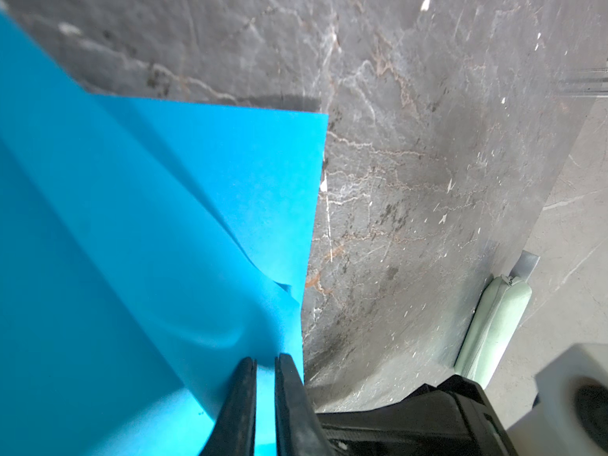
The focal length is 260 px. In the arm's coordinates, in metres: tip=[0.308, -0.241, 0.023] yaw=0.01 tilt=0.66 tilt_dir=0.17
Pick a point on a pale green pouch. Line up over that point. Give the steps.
Pale green pouch: at (506, 295)
Spot straight below the gripper: (262, 374)
Error right in the picture: about 0.413 m
Error up in the picture: about -0.140 m (as if seen from straight overhead; perspective puts the point's pixel above the landing spot)
Picture right, in the arm's axes = (cos(yaw), sin(yaw)) = (cos(0.01), sin(0.01)) = (1.000, 0.010)
Picture up, in the arm's axes = (-sin(yaw), cos(yaw)) = (-0.010, 1.000)
Move = error right * picture right + error up * picture up = 0.413 * (1.000, 0.010) + (-0.140) * (-0.010, 1.000) = (0.414, -0.136) m
Target = tip + move = (0.308, -0.241) + (0.414, -0.136) = (0.722, -0.377) m
Distance to move = sqrt(0.414^2 + (-0.136)^2) = 0.436 m
Lined up already (within 0.02 m)? 0.436 >= 0.02, so no
